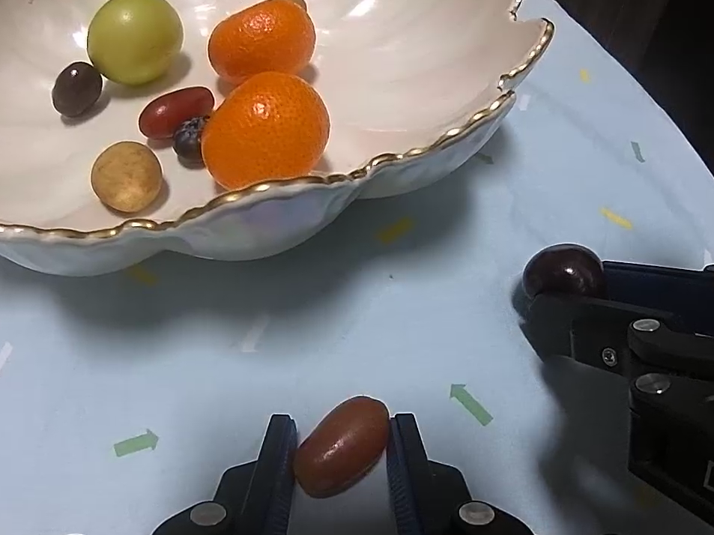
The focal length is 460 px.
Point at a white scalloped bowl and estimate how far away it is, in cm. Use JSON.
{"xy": [226, 198], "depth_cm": 8.3}
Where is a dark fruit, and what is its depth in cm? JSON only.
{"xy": [563, 270], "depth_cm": 12.8}
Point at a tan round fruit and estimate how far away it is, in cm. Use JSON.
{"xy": [126, 176], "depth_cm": 14.4}
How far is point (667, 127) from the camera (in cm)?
20.0
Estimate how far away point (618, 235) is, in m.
0.17
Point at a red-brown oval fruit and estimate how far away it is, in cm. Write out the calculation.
Position in the image: (342, 460)
Edges: (302, 489), (385, 406)
Size in the image = √((385 - 302)² + (489 - 406)²) = 117 px
Actual size ≈ 3.1 cm
Depth = focal length · actual size / size in the image = 460 · 3.1 / 117 = 12.2 cm
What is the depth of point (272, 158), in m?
0.14
